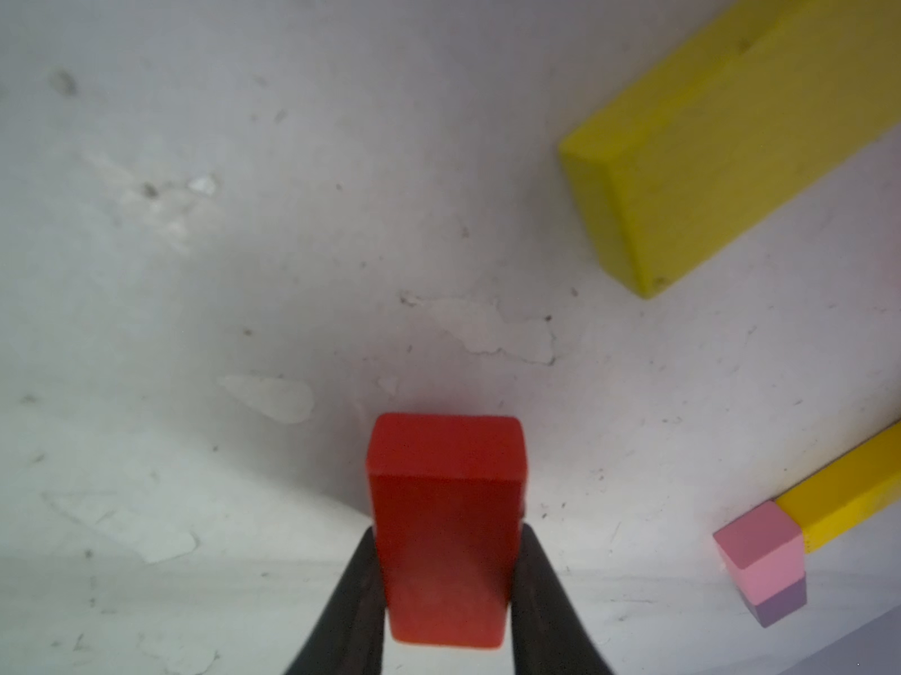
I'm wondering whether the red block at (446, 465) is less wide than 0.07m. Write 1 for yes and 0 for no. 1
